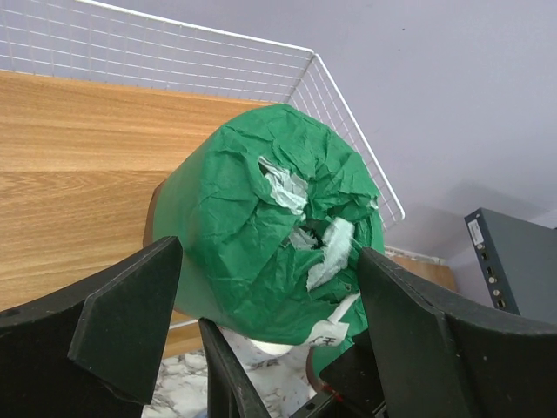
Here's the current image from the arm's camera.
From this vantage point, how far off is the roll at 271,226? 5 inches
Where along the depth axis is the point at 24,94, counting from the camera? 10 inches
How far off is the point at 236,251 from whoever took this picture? 5 inches
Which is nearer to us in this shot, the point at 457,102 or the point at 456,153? the point at 457,102
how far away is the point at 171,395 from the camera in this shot 22 inches
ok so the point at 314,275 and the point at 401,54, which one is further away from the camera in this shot the point at 401,54
